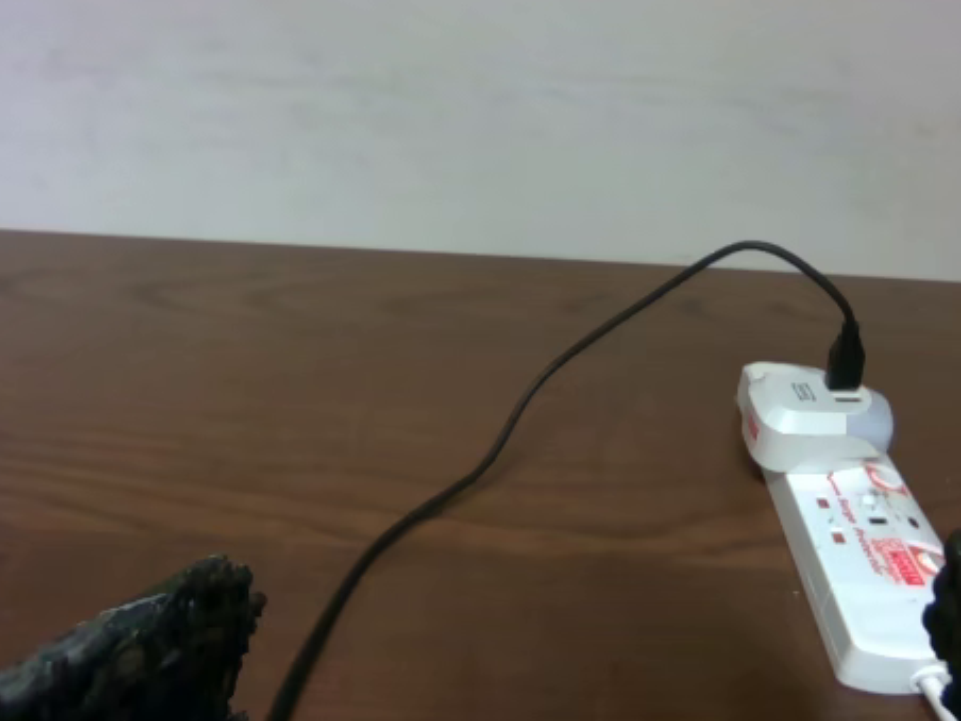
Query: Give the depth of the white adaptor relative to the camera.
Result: Roughly 12.0 inches from the viewpoint.
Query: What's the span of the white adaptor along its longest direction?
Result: It's 6.2 inches long.
